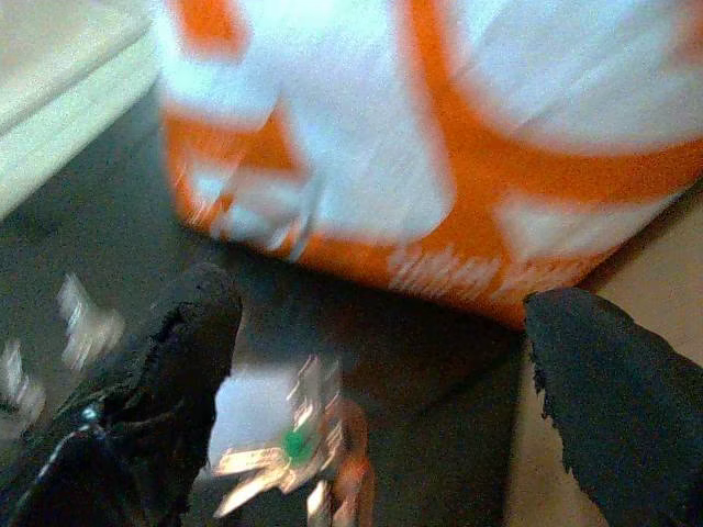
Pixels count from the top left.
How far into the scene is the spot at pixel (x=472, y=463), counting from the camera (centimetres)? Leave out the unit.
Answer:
25.9
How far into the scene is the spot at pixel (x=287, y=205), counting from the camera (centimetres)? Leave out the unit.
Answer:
24.7
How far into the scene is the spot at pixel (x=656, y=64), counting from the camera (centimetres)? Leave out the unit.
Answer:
15.4
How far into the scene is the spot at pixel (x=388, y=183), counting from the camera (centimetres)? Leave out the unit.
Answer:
21.6
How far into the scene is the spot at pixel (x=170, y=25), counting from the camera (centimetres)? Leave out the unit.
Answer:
20.2
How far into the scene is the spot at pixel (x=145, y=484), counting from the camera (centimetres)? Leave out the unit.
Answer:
6.3
